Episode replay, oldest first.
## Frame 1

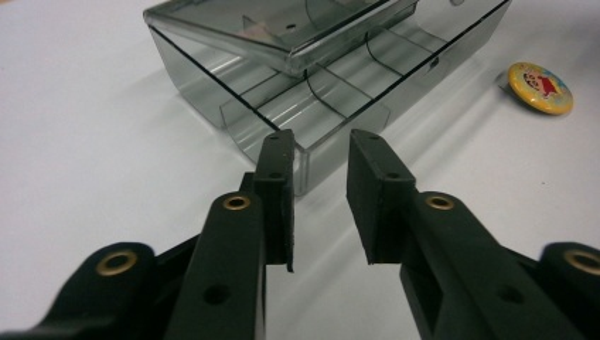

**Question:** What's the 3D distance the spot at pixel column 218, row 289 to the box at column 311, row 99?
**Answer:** 15.6 cm

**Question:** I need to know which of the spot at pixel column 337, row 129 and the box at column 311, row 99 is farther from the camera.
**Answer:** The box at column 311, row 99

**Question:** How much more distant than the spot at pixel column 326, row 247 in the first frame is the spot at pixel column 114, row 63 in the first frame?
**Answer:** 7.7 cm

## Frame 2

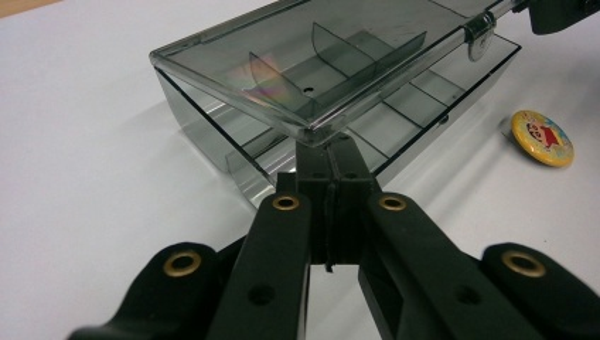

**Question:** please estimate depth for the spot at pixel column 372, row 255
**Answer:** 7.9 cm

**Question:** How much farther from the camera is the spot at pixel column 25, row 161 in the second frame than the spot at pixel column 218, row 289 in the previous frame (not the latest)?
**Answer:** 12.2 cm

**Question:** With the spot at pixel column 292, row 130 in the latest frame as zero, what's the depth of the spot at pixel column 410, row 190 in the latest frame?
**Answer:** 7.4 cm

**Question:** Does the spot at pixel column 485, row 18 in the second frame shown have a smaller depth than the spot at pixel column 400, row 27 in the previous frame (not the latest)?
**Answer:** Yes

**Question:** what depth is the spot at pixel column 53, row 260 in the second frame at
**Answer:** 14.4 cm

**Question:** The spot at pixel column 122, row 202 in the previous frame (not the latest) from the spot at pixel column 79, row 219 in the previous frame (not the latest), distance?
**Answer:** 2.0 cm

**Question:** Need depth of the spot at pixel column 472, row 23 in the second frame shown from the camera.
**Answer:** 16.2 cm

